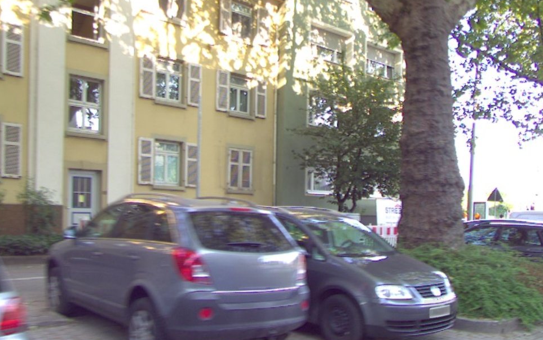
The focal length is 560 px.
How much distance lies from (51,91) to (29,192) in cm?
328

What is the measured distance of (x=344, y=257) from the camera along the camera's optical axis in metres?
6.95

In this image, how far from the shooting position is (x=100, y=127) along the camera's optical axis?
18.2 meters

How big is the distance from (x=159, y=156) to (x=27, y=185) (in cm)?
505

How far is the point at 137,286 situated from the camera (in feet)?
19.2

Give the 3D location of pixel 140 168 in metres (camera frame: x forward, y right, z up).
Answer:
(19.18, -4.58, 0.06)

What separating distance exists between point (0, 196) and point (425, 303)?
35.8ft

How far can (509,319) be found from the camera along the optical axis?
319 inches

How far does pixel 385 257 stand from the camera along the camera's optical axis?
23.6ft

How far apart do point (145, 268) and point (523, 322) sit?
5.84 m

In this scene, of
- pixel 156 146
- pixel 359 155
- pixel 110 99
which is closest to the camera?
pixel 110 99

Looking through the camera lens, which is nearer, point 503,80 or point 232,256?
point 232,256

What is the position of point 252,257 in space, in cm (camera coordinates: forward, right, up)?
(548, -19, -83)

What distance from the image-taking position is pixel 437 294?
6.89 metres

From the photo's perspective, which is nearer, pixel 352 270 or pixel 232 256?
pixel 232 256

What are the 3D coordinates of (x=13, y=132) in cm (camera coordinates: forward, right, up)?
(1618, -768, 109)

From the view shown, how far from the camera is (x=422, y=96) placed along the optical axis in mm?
10203

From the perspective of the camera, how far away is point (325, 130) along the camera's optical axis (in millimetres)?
23146

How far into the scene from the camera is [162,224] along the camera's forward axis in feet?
18.8

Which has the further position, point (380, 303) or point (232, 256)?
point (380, 303)

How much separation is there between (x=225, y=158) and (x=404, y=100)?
12.3 meters

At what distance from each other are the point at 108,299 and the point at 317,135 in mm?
15237

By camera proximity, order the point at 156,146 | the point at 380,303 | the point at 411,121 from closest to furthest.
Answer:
the point at 380,303 → the point at 411,121 → the point at 156,146
